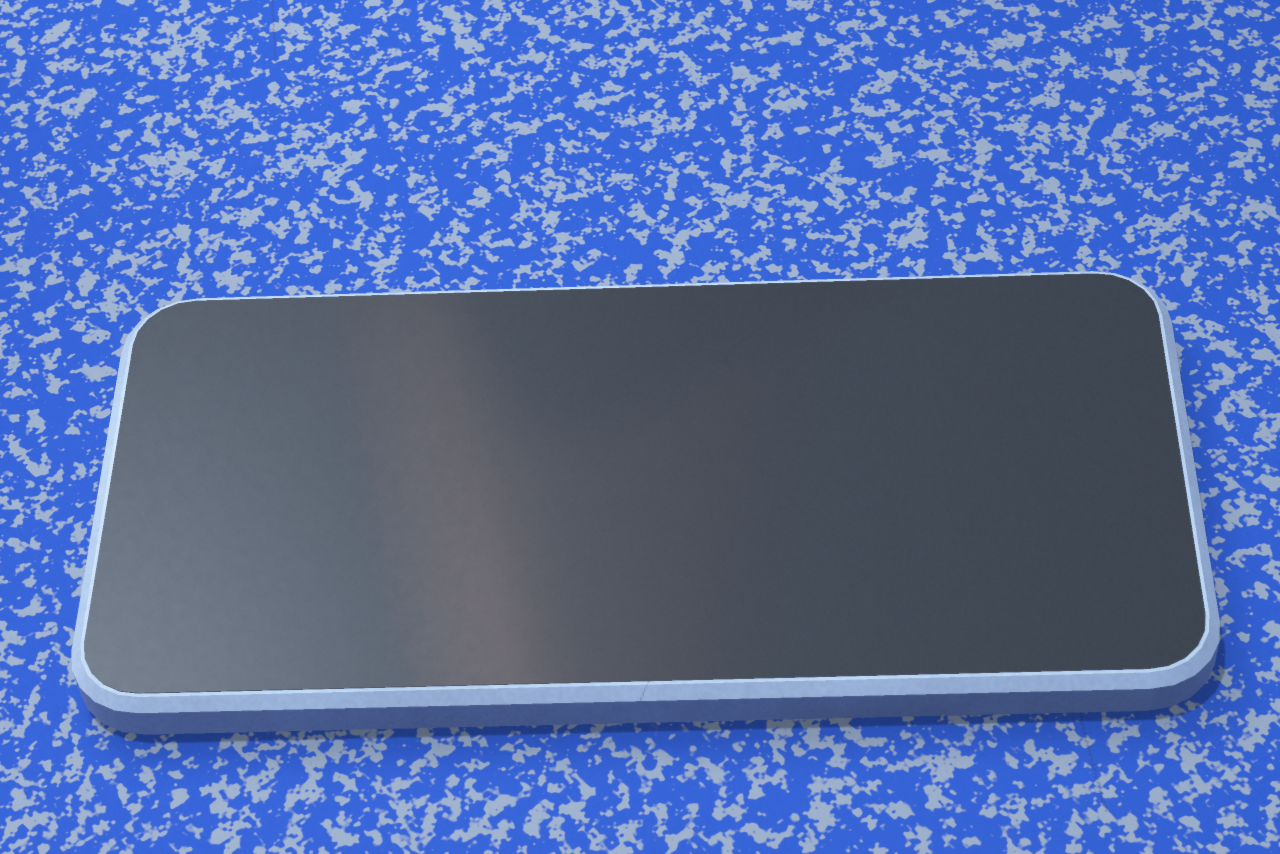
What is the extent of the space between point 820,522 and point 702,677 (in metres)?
0.029

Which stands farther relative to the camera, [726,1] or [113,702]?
[726,1]

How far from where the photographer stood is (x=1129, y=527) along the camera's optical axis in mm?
362

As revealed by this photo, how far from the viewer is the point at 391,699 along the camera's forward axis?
1.153 feet

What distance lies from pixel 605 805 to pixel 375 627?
38 mm

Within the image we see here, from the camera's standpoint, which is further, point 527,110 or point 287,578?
point 527,110

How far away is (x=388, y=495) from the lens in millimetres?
372

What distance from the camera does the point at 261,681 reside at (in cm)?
35.3

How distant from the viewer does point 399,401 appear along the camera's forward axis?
15.06 inches

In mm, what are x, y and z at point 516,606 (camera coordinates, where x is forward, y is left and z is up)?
(359, 16, -24)

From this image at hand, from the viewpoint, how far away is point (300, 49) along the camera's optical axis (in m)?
0.442

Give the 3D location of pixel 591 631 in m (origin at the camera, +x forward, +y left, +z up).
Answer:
(0.356, 0.006, -0.027)

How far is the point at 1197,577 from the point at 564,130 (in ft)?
0.421

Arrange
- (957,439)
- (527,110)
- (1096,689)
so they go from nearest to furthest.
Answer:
(1096,689) → (957,439) → (527,110)

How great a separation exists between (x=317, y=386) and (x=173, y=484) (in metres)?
0.025

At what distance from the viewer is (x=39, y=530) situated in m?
0.381

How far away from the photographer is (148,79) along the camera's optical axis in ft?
1.442
